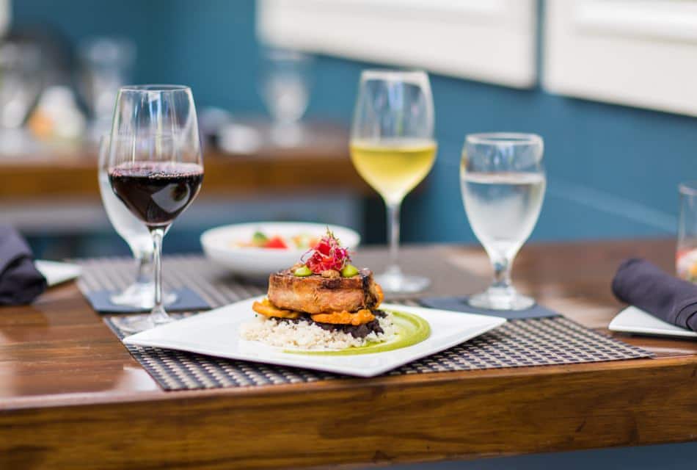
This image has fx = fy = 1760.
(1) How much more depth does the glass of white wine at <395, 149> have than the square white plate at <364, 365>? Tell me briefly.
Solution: Estimated 0.38 m.
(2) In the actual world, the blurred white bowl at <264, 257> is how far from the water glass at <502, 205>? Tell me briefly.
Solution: Close to 0.28 m.
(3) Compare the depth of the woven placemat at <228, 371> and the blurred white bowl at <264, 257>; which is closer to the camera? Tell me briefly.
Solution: The woven placemat, it seems.
